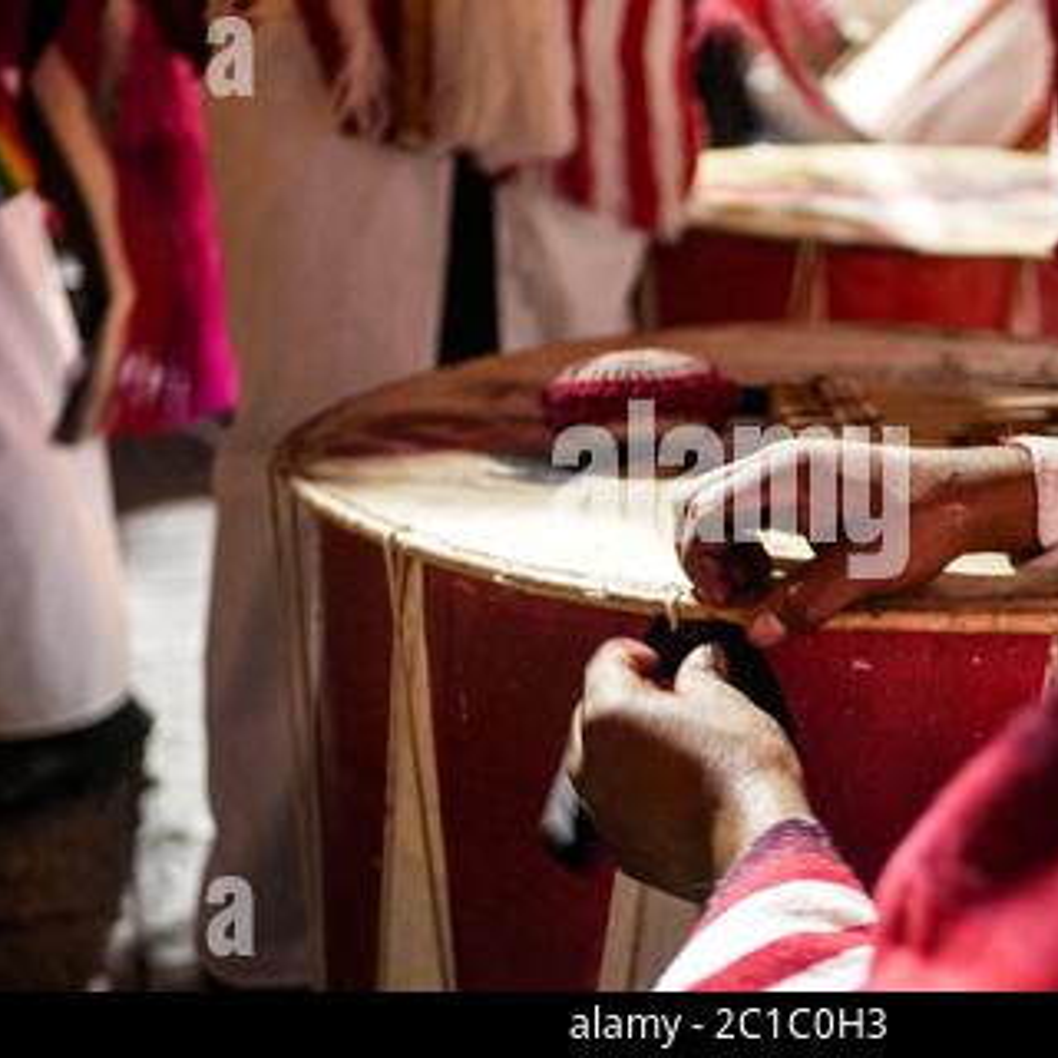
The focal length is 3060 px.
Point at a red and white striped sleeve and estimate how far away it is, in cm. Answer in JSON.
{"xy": [781, 924], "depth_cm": 131.0}
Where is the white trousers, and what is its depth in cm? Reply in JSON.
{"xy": [322, 352], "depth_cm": 228.2}
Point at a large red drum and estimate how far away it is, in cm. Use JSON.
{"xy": [563, 580], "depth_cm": 168.6}
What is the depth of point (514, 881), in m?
1.799
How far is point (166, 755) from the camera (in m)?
2.842
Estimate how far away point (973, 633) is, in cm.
166.2
